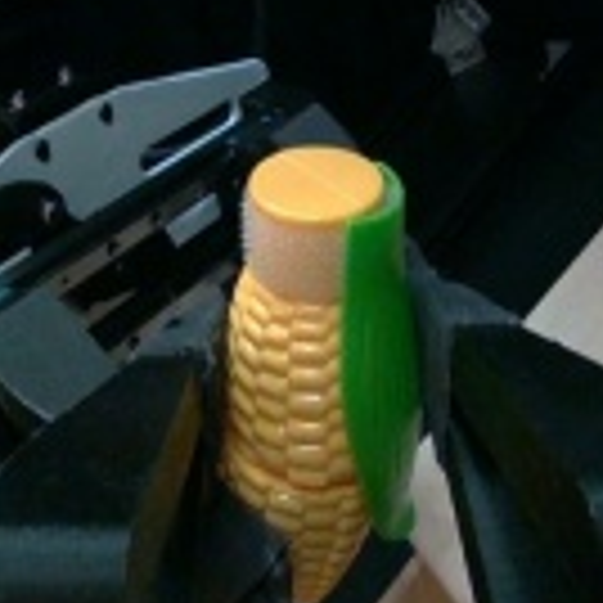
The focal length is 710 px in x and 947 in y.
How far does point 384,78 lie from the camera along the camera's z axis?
2.044 feet

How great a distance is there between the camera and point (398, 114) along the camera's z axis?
626mm

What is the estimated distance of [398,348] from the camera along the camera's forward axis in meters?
0.121

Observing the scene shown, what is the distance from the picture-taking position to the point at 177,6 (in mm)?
563

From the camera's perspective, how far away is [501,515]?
0.382 feet

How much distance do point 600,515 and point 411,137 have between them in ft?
1.828

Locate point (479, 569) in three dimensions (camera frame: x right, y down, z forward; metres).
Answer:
(0.028, 0.031, 0.113)

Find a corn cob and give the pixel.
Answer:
[308, 380]

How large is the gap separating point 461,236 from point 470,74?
0.527 ft

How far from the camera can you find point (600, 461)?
81mm

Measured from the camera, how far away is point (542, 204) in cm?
48.2

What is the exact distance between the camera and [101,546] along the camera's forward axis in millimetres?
73

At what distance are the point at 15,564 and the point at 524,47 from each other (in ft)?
1.900

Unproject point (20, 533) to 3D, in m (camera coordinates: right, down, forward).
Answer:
(-0.029, 0.018, 0.074)

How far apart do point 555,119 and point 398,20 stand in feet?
0.528
